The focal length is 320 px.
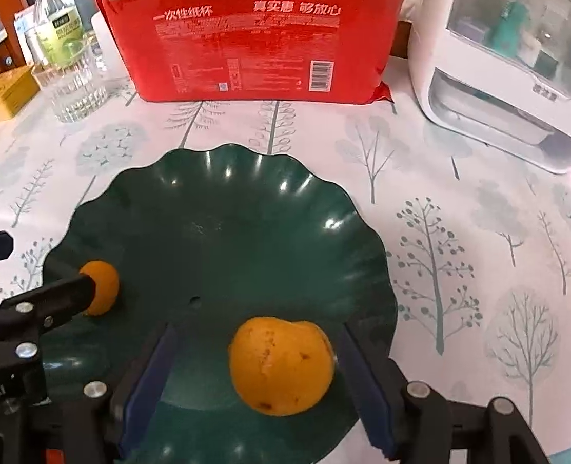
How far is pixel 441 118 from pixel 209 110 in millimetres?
255

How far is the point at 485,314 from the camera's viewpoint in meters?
0.200

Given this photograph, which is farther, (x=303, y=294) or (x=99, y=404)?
(x=303, y=294)

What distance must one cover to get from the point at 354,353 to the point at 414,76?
333 millimetres

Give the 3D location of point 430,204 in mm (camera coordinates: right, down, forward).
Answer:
(127, -25, 252)

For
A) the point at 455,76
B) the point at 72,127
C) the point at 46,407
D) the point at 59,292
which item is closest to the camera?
the point at 46,407

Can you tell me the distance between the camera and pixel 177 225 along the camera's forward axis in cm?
22.3

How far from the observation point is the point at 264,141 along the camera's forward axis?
286 mm

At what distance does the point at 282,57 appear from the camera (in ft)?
0.876

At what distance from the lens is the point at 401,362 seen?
0.601ft

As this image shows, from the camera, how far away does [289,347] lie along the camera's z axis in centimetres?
13.6

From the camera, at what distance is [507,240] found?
0.235 metres

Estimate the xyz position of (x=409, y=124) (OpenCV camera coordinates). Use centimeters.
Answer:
(13.6, -11.6, 31.0)

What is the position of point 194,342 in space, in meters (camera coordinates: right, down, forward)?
(-0.056, 0.069, 0.180)

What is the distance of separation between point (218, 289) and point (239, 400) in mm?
73

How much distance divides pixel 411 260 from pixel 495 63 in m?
0.201

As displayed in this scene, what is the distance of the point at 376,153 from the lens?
0.924 feet

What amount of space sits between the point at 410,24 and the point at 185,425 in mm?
499

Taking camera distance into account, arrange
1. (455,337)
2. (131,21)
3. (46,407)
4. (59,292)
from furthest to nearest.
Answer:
1. (131,21)
2. (455,337)
3. (59,292)
4. (46,407)

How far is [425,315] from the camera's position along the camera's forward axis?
200 millimetres

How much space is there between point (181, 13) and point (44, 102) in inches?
12.41

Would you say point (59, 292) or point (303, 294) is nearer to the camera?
point (59, 292)

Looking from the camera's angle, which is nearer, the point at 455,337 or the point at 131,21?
the point at 455,337
